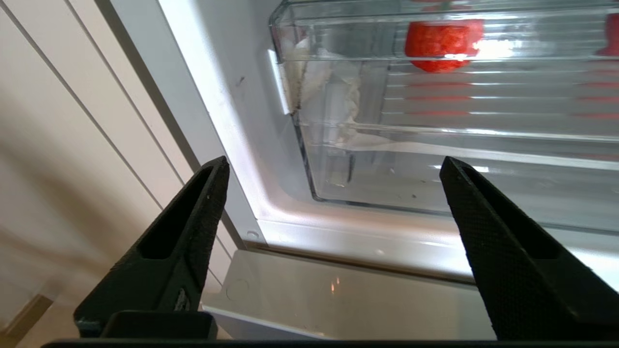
Estimate the true distance between point x=179, y=181 and point x=163, y=197.
(a) 0.9 in
(b) 1.9 in
Answer:
b
What's the depth of point x=179, y=181 in this frame?
(a) 19.4 in
(b) 13.2 in
Answer:
b
what is distance of point x=163, y=197 to the camera
(a) 14.4 in
(b) 20.3 in
(c) 40.3 in
(d) 28.6 in
Answer:
a
